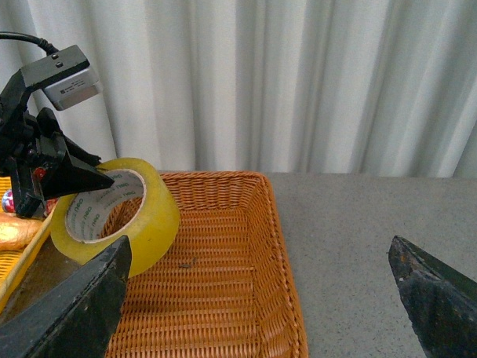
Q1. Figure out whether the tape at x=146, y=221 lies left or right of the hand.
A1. left

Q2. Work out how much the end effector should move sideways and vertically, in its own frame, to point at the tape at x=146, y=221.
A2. left by 8.0cm and down by 10.2cm

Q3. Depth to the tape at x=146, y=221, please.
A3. about 27.1cm

